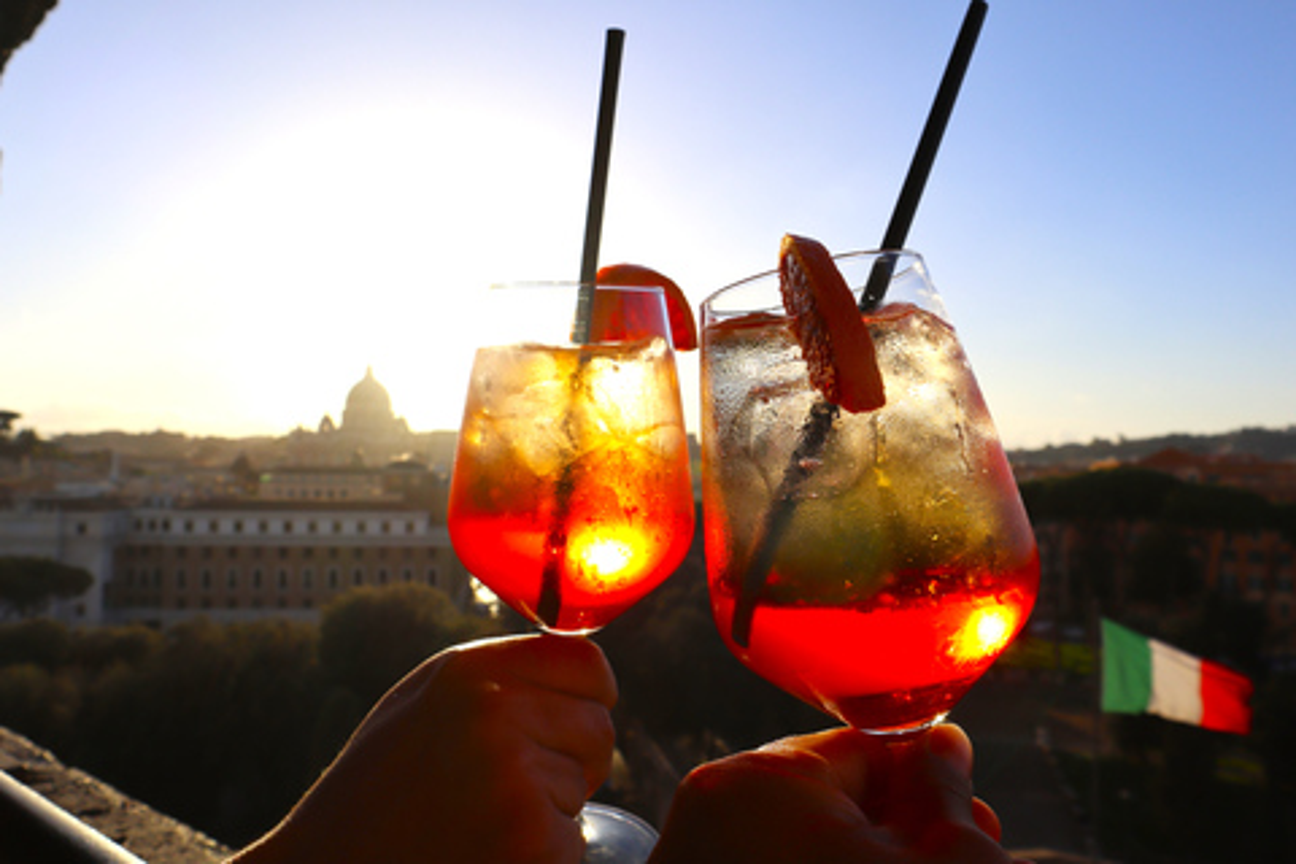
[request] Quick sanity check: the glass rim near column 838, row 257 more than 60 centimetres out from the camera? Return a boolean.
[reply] false
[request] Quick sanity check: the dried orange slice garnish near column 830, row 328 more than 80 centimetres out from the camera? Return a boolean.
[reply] false
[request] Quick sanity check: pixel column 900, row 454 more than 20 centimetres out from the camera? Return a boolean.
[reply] true
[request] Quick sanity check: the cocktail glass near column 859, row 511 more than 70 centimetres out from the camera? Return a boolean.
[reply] false
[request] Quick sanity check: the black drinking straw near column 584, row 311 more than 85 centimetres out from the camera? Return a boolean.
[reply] false
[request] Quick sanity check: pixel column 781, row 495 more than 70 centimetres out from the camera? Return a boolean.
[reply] false
